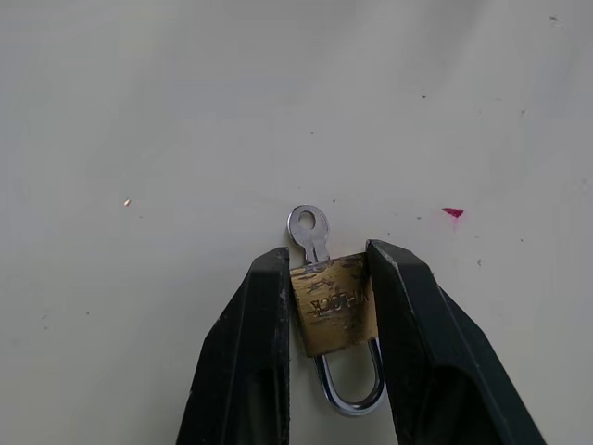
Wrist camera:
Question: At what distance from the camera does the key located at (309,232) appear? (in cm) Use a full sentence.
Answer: The camera's distance to the key located at (309,232) comes out to 10.6 cm.

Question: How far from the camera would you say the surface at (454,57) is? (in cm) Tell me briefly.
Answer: The scene depth at the surface at (454,57) is 13.2 cm.

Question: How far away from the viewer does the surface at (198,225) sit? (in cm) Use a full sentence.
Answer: The z-distance from the camera to the surface at (198,225) is 10.6 cm.

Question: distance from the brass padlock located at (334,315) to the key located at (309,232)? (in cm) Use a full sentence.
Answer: Taking depth into account, the brass padlock located at (334,315) and the key located at (309,232) are 2.5 cm apart.

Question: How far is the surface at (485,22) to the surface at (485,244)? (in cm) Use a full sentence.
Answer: The surface at (485,22) and the surface at (485,244) are 8.6 cm apart.

